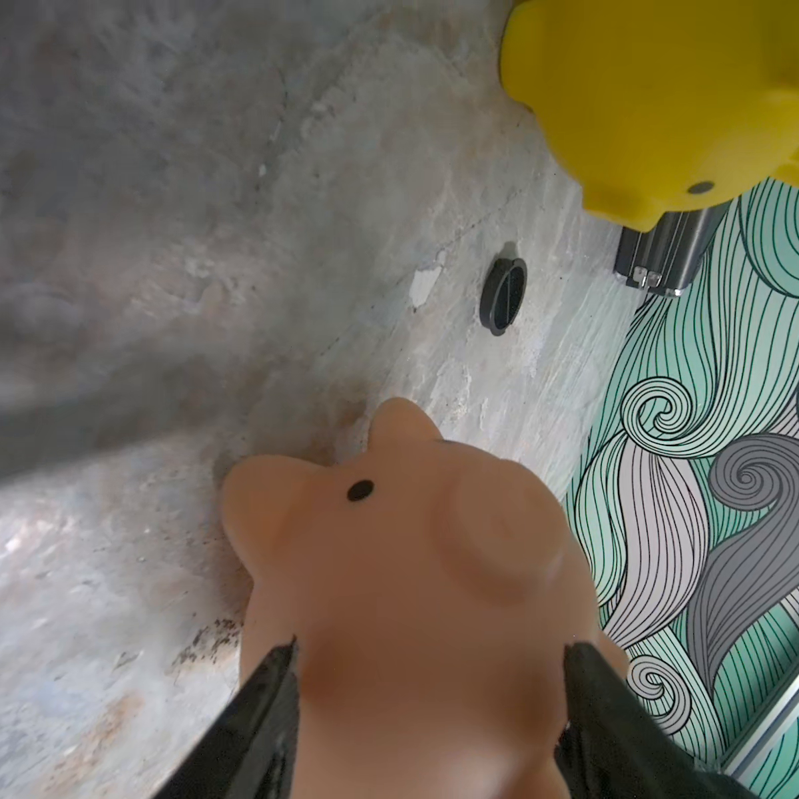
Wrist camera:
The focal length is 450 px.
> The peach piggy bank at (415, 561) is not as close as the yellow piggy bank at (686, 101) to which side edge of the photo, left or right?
right
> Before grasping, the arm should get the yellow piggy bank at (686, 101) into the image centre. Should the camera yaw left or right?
right
